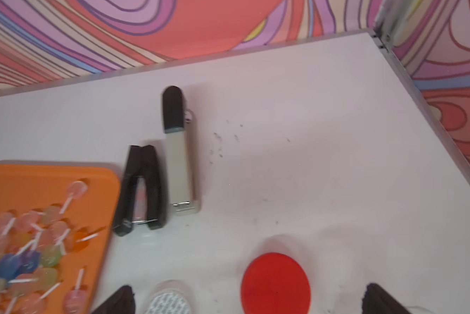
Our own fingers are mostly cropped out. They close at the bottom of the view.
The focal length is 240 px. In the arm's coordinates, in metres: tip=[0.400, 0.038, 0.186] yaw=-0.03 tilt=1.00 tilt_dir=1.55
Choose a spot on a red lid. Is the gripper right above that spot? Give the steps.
Red lid: at (275, 294)
Spot straight below the gripper: (255, 307)
Error right in the picture ≈ 0.019 m
Error up in the picture ≈ 0.011 m
Picture right, in the arm's axes = (cos(yaw), sin(yaw)) = (cos(-0.03), sin(-0.03)) = (1.000, -0.030)
Picture up, in the arm's axes = (-sin(yaw), cos(yaw)) = (0.030, 1.000)
Move = error right × picture right + error up × picture up = 0.019 × (1.000, -0.030) + 0.011 × (0.030, 1.000) = (0.019, 0.010) m
New position = tip + move = (0.400, 0.038) + (0.019, 0.010) = (0.419, 0.048) m
Length of the move = √(0.019² + 0.010²) = 0.021 m
Lined up (within 0.02 m)? 0.021 ≥ 0.02, so no
